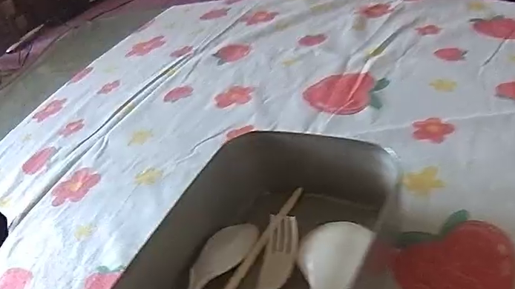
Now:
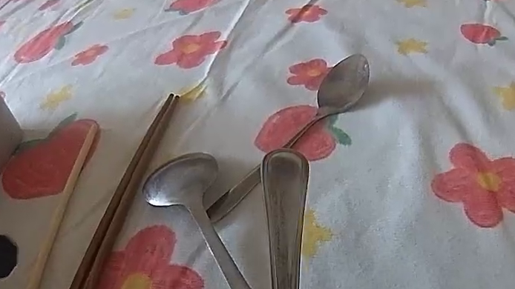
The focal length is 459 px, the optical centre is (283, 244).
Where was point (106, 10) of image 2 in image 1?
[412, 72]
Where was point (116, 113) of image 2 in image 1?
out of view
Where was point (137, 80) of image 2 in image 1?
out of view
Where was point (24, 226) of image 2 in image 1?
out of view
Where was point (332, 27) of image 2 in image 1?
out of view
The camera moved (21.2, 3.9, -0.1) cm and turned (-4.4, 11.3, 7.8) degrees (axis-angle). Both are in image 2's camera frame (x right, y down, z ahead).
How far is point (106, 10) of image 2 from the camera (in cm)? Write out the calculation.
Match in image 1: (412, 72)
Lens distortion: too large to triangulate
Depth by eye: about 42.5 cm
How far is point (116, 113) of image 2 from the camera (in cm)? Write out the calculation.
Match in image 1: out of view, so can't triangulate
Depth by eye: about 29.5 cm
